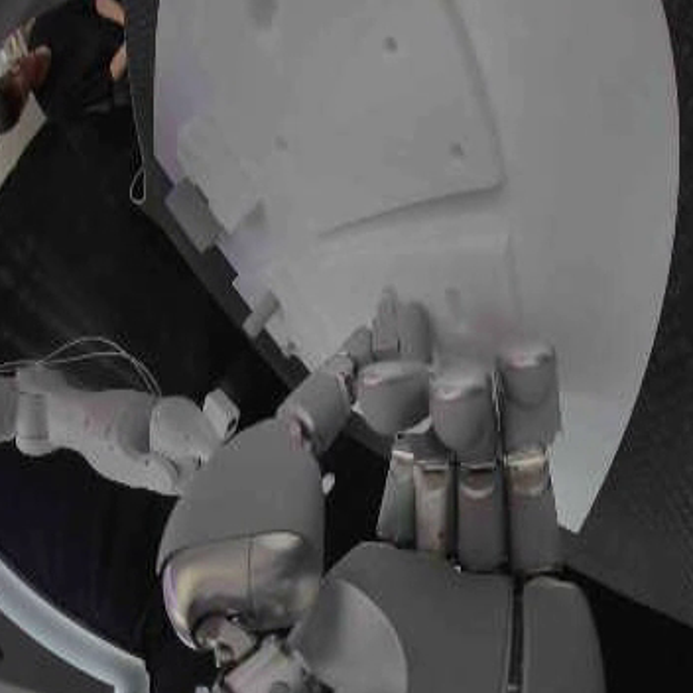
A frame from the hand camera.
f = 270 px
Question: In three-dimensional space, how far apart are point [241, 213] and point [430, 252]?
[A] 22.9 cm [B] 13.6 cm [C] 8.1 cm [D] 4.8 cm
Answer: [B]

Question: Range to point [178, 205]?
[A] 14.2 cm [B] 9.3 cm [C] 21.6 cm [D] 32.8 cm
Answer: [C]

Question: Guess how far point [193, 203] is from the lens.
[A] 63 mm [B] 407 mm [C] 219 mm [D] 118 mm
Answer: [C]

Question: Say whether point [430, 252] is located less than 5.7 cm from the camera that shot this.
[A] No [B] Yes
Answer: [A]

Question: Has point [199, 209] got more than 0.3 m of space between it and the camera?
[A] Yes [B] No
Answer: [B]

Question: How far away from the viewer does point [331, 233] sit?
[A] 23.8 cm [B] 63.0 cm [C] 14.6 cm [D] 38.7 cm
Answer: [C]

